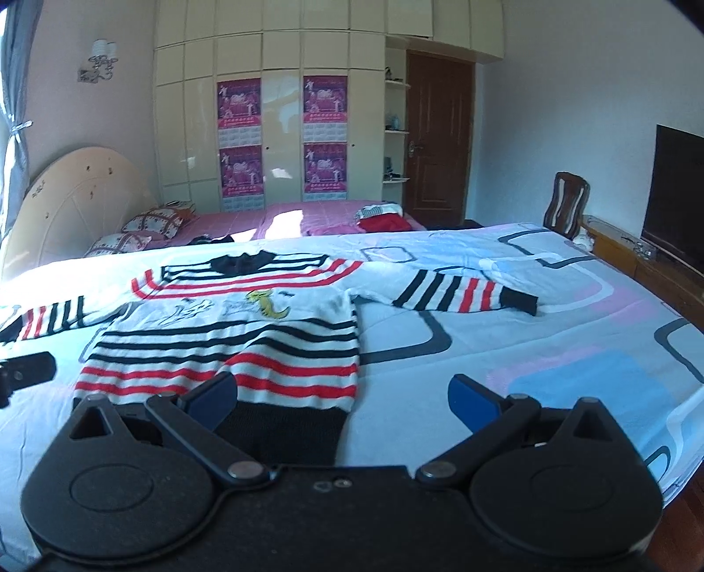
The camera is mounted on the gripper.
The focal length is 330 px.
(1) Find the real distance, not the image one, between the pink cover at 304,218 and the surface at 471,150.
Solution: ~2.61 meters
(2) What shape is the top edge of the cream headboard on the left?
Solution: A rounded arch
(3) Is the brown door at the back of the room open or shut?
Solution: The brown door is shut.
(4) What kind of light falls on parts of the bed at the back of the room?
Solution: Bright sunlight
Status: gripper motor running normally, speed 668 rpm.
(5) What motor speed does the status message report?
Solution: The reported motor speed is 668 rpm.
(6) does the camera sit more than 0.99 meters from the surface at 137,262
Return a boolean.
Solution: False
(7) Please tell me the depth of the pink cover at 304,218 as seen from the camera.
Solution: I'd estimate 1.98 meters.
